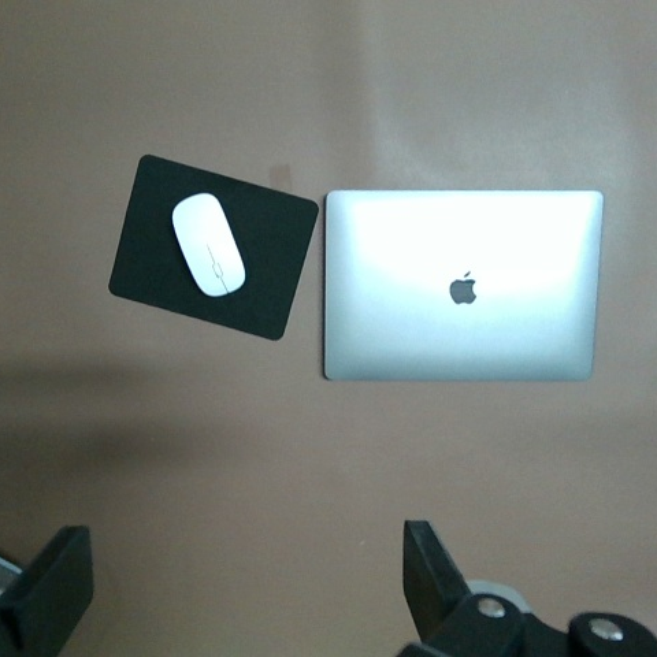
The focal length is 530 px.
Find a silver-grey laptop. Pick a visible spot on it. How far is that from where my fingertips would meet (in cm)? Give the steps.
Where the fingertips would meet: pixel (250, 534), depth ~ 16.4 cm
Silver-grey laptop: pixel (453, 286), depth ~ 58.8 cm
Forward = object depth - fingertip depth = 58.8 - 16.4 = 42.4 cm
Right of the fingertips ~ 19.9 cm
Down from the fingertips ~ -11.5 cm
Distance = sqrt(forward**2 + right**2 + down**2) = sqrt(42.4**2 + 19.9**2 + (-11.5)**2) = 48.2 cm
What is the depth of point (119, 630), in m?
0.652
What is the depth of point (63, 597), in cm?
13.1
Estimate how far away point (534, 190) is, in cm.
57.5
